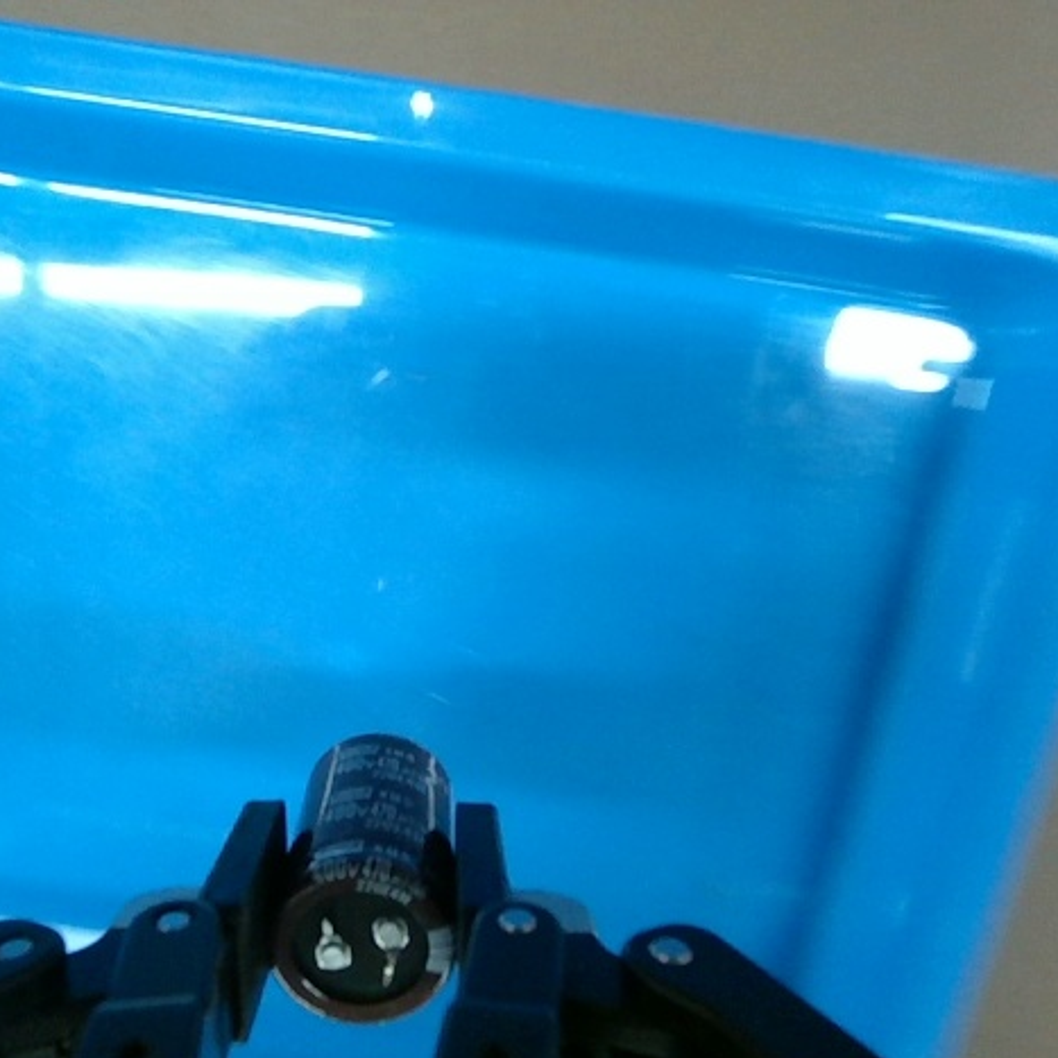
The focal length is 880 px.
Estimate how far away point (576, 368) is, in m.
0.211
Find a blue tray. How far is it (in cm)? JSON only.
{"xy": [32, 522], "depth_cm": 22.2}
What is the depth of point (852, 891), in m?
0.237
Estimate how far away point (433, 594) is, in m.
0.225
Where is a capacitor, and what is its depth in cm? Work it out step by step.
Location: (374, 818)
Endpoints: (346, 1021), (410, 740)
Size in the image = √((410 − 346)² + (1021 − 740)²) = 288 px
Actual size ≈ 5.0 cm
Distance from the camera = focal length × actual size ÷ size in the image = 880 × 5.0 ÷ 288 = 15.3 cm
